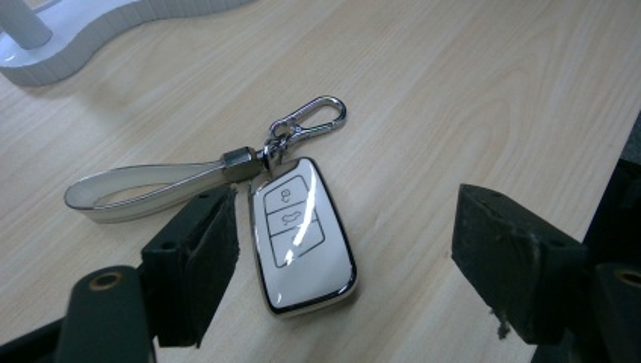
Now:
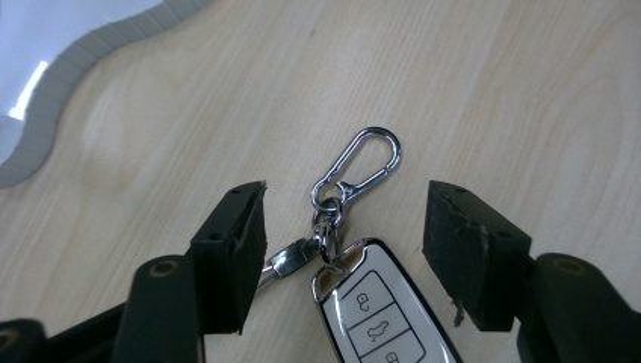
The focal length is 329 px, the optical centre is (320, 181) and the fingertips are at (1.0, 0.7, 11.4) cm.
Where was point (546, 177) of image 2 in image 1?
[450, 154]
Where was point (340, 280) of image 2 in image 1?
[273, 178]
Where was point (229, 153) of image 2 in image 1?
[217, 96]
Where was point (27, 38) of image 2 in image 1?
out of view
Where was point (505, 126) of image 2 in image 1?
[427, 116]
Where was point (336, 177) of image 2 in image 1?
[292, 121]
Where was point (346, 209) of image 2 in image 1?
[293, 142]
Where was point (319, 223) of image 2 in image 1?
[269, 144]
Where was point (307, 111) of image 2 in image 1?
[285, 81]
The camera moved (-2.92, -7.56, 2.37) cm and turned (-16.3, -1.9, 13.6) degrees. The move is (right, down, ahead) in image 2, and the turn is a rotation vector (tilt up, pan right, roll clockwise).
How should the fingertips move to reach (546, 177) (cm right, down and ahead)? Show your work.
Same point in image 1: (450, 154)
Lens distortion: small
With the camera's turn undone = (450, 154) rotated by (16.3, 1.9, -13.6) degrees = (451, 19)
Shift in y = 19 − 177 = -158 px
Pixels from centre = 19 − 181 = -162 px
Depth = (focal length × move down − pixels from centre × move ahead) ÷ shift = (329 × (-7.56) − (-162) × 2.37) ÷ (-158) = (-2487.24 − (-383.94)) ÷ (-158) = -2103.3 ÷ (-158) = 13.3 cm
Right of the camera = (x − centre x) × depth ÷ focal length = (546 − 320) × 13.3 ÷ 329 = 9.1 cm
Down from the camera = (y − centre y) × depth ÷ focal length = (177 − 181) × 13.3 ÷ 329 = -0.2 cm
From the fingertips = (right, down, depth) − fingertips = (9.1, -0.2, 13.3) − (1.0, 0.7, 11.4) = (8.1, -0.9, 1.9) cm
Is that point where the fingertips would close? no
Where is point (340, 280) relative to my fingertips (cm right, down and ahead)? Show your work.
Same point in image 1: (273, 178)
Lens distortion: small
With the camera's turn undone = (273, 178) rotated by (16.3, 1.9, -13.6) degrees = (272, 93)
Shift in y = 93 − 280 = -187 px
Pixels from centre = 93 − 181 = -88 px
Depth = (focal length × move down − pixels from centre × move ahead) ÷ shift = (329 × (-7.56) − (-88) × 2.37) ÷ (-187) = (-2487.24 − (-208.56)) ÷ (-187) = -2278.68 ÷ (-187) = 12.2 cm
Right of the camera = (x − centre x) × depth ÷ focal length = (340 − 320) × 12.2 ÷ 329 = 0.7 cm
Down from the camera = (y − centre y) × depth ÷ focal length = (280 − 181) × 12.2 ÷ 329 = 3.7 cm
From the fingertips = (right, down, depth) − fingertips = (0.7, 3.7, 12.2) − (1.0, 0.7, 11.4) = (-0.3, 3.0, 0.8) cm
Is that point where the fingertips would close? no
